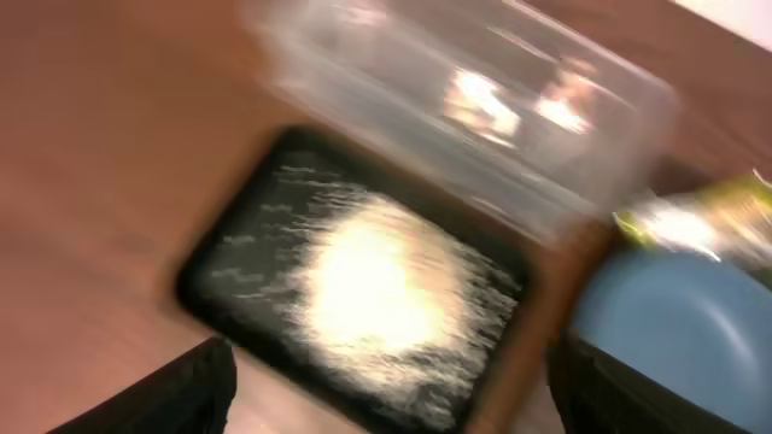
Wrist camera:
For alignment with the rice at (374, 283), is a left correction of the hand required? Write 1 for yes and 0 for no. 1
Along the tool's pointing axis, how far past the tip is the rice at (374, 283)? Around 22.3 cm forward.
